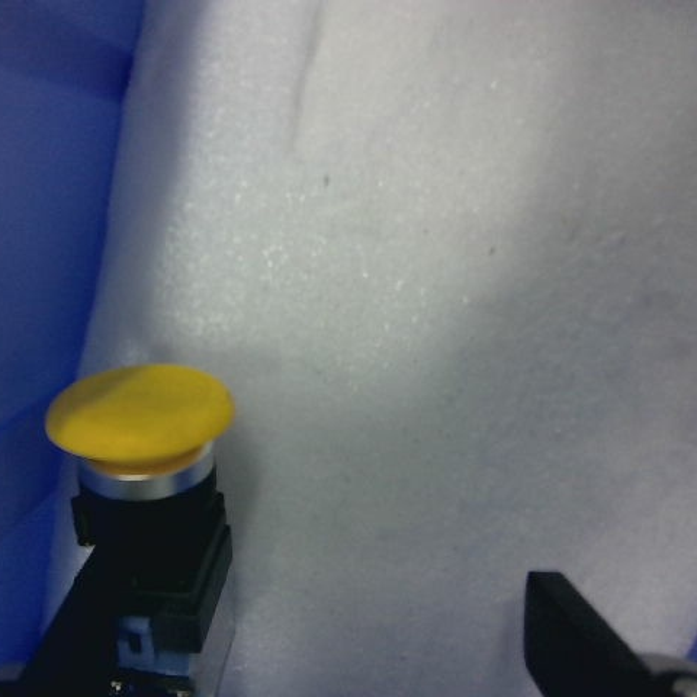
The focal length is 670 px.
The gripper is lined up with the yellow button once it moves 3.7cm left and 4.7cm up.
The yellow button sits 13.7cm from the camera.
